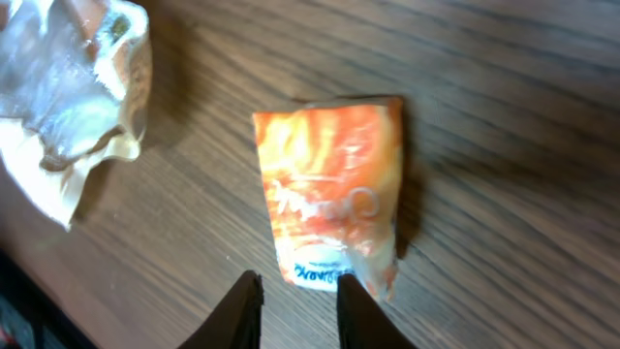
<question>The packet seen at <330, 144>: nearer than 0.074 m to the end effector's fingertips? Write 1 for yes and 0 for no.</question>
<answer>1</answer>
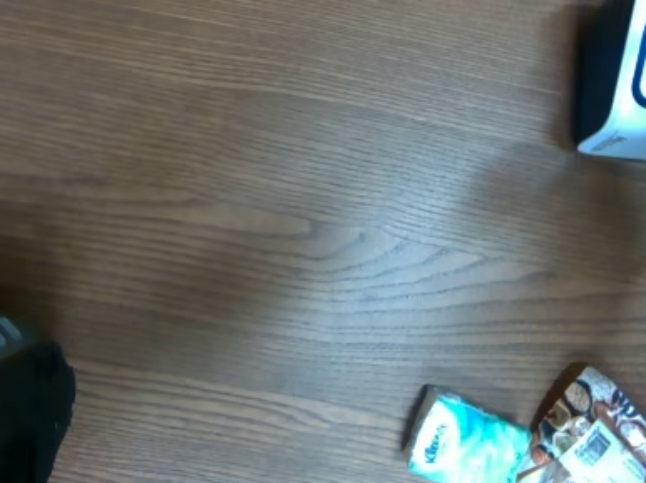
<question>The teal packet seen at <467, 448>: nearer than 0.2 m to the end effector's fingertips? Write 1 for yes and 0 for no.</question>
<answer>0</answer>
